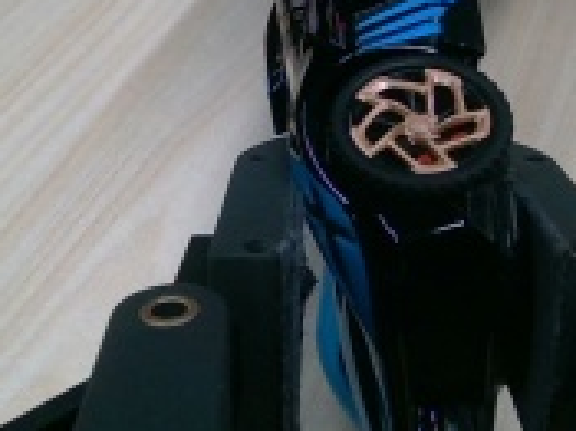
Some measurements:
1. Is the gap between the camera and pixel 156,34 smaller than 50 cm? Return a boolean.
true
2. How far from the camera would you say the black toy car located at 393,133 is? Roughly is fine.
around 8 cm
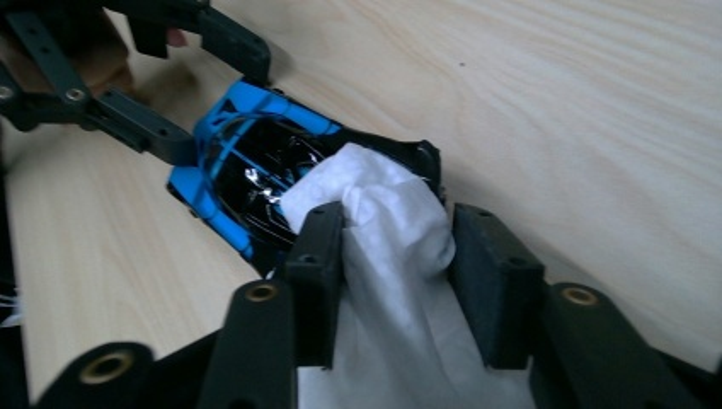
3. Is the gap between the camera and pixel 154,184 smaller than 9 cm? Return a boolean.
false
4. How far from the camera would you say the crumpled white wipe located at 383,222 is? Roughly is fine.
around 9 cm
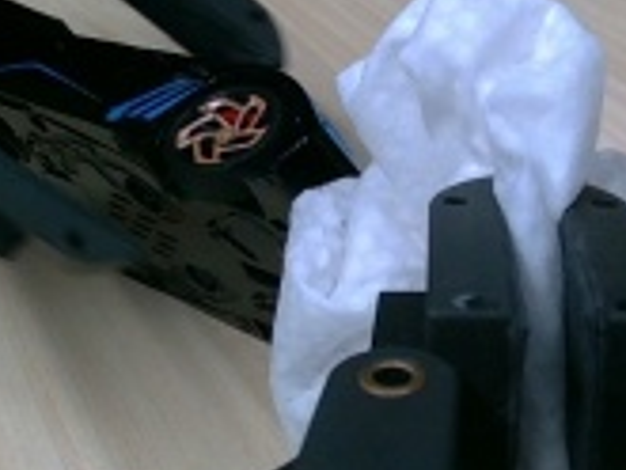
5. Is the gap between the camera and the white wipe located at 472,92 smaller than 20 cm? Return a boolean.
true
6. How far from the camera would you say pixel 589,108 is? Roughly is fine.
around 10 cm
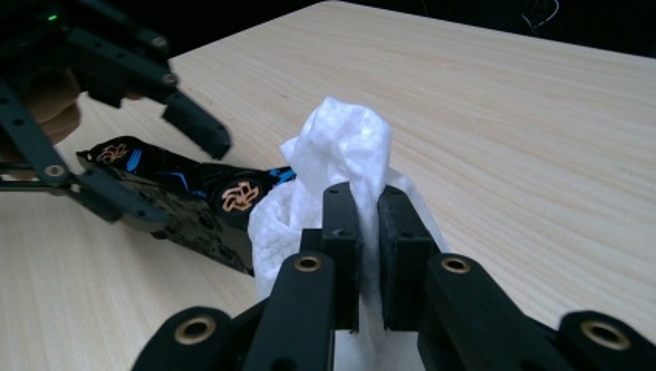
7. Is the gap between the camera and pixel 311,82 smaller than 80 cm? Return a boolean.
true
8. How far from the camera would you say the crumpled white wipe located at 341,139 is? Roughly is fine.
around 11 cm
